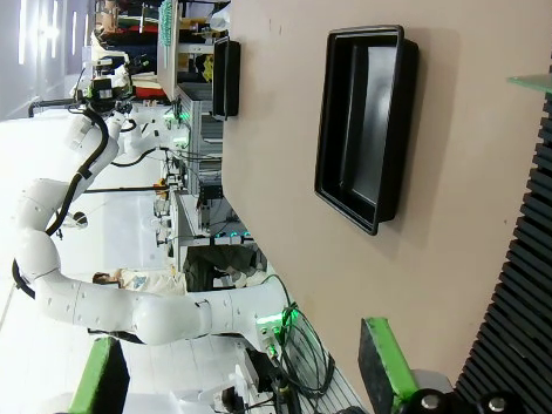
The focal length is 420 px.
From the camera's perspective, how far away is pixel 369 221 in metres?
0.405

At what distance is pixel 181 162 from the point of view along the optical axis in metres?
2.800

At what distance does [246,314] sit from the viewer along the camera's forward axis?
3.388ft

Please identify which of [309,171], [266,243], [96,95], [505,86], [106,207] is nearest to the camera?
[505,86]

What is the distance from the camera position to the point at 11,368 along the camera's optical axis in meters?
2.705

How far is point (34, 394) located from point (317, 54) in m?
3.109

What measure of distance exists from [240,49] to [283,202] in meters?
0.401

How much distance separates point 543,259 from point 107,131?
3.609 feet

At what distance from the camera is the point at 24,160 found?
3668 millimetres

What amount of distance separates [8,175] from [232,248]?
8.205 ft

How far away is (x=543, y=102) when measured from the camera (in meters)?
0.232

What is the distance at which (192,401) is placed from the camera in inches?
48.47

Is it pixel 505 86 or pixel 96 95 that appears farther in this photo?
pixel 96 95

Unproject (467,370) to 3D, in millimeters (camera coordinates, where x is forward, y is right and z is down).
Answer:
(277, 143, 119)

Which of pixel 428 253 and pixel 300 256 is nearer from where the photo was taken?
pixel 428 253

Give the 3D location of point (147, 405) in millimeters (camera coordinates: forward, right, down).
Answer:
(1258, -426, 656)

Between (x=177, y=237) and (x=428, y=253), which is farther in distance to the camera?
(x=177, y=237)

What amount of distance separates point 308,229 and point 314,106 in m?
0.171

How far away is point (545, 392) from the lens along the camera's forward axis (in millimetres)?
208

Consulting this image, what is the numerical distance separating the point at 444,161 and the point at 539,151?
0.112 metres

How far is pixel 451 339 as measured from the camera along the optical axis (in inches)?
12.72

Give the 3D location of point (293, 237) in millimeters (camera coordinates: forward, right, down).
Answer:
(654, 27, 47)

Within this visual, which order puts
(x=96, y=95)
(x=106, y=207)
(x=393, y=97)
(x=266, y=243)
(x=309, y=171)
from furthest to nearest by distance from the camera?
(x=106, y=207) > (x=96, y=95) > (x=266, y=243) > (x=309, y=171) > (x=393, y=97)
